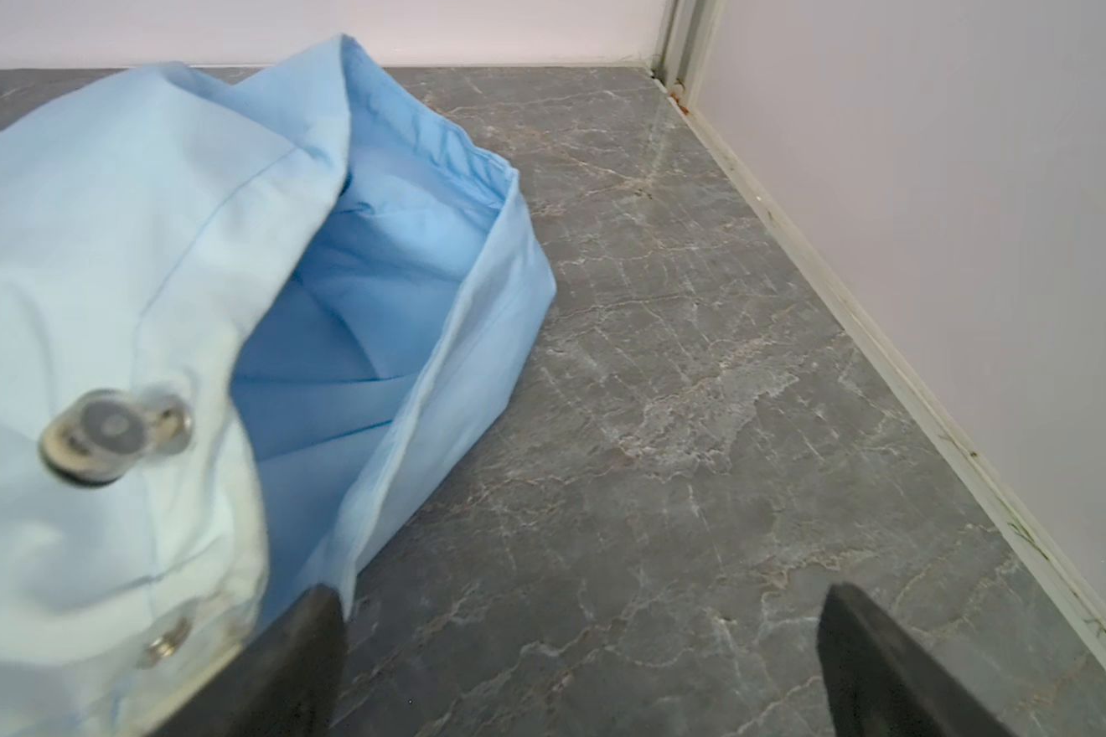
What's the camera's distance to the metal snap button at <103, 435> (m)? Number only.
0.104
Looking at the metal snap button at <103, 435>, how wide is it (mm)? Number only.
15
